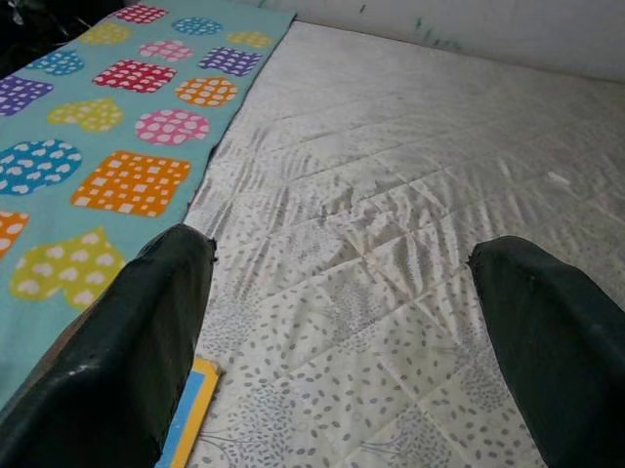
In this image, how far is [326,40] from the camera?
1.171 m

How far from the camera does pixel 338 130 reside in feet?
2.626

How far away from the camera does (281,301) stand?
48.4cm

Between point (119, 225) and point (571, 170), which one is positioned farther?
point (571, 170)

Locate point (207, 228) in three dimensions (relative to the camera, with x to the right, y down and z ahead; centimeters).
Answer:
(-14.8, -0.2, 55.4)

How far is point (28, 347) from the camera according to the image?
396 mm

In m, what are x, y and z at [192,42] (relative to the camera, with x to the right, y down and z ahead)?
(-0.304, -0.472, 0.995)

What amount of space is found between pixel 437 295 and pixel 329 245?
0.161m

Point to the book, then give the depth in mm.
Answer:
(191, 415), 370 mm

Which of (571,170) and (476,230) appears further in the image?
(571,170)

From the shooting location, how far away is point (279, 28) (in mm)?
1154

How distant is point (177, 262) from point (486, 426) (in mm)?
435

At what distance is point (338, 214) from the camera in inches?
24.31

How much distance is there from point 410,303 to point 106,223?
416mm

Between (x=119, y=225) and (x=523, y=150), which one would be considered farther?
(x=523, y=150)

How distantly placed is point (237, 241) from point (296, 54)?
711mm

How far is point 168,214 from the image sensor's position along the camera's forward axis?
0.561 meters

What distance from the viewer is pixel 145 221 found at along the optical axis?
544 millimetres
